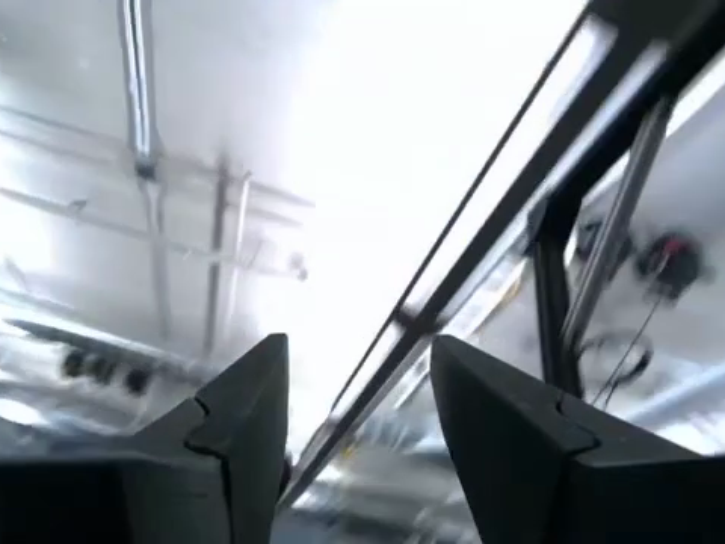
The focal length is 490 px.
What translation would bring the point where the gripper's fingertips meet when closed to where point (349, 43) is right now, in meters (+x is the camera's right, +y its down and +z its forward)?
(-0.028, -0.480, 0.876)

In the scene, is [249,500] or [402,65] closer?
[249,500]

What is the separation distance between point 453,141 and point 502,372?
1091 mm

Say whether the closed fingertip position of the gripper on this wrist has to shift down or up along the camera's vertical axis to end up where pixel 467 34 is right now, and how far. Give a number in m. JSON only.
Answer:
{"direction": "up", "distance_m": 0.466}

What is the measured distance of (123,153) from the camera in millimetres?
1343

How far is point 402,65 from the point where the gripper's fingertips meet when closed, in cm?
99.9

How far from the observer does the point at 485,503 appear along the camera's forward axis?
0.271 ft

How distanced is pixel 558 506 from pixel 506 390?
1.9 centimetres

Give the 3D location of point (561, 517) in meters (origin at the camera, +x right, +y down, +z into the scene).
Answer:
(0.025, 0.030, 0.062)

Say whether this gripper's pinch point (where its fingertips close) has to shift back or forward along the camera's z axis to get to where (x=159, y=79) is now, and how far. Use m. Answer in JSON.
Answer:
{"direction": "forward", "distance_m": 1.024}

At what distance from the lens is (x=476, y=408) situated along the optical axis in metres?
0.084

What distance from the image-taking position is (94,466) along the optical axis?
0.105 ft

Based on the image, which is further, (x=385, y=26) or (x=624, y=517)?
(x=385, y=26)

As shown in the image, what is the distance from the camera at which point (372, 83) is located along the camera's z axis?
104.4 centimetres

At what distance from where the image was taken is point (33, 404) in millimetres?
2804

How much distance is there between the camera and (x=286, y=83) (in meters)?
1.080

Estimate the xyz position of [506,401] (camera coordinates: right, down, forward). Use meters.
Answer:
(0.021, 0.019, 0.075)

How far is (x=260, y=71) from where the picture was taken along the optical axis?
42.10 inches

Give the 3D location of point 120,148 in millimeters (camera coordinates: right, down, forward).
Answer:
(-688, -350, 1330)

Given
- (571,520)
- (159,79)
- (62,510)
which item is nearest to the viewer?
(62,510)

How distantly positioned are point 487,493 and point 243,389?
0.044 metres

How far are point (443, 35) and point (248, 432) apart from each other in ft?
3.314

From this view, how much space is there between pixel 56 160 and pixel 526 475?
1.681m

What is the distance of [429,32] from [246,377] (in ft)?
3.273

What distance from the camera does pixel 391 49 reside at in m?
0.980

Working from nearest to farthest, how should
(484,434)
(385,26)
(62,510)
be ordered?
(62,510), (484,434), (385,26)

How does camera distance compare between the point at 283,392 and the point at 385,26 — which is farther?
the point at 385,26
